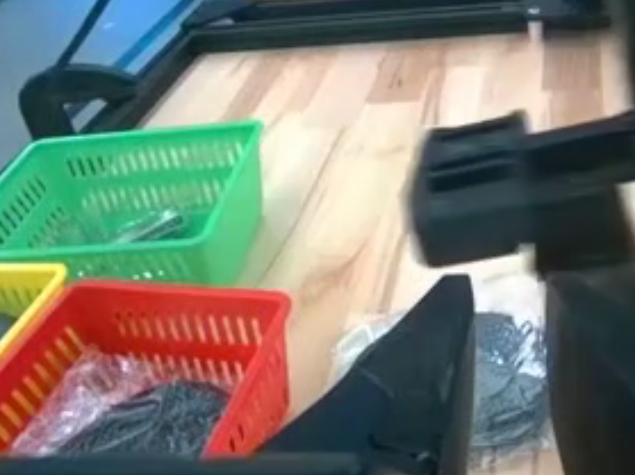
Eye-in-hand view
From the viewpoint of this photo, the spot at (7, 228) is 46cm away.
The segment joining the spot at (137, 164) and the spot at (440, 321) has a length of 42cm.
Looking through the camera, the spot at (55, 269) is about 37cm away.
In the depth comparison of the spot at (62, 130) and the spot at (135, 157), the closer one is the spot at (135, 157).
From the spot at (383, 117) to the spot at (55, 269) it is 25cm.
The distance separating the spot at (7, 228) and the spot at (62, 130) is roughly 19cm.
The spot at (383, 117) has a depth from the camera of 53cm.
The spot at (137, 164) sits 49cm from the camera.
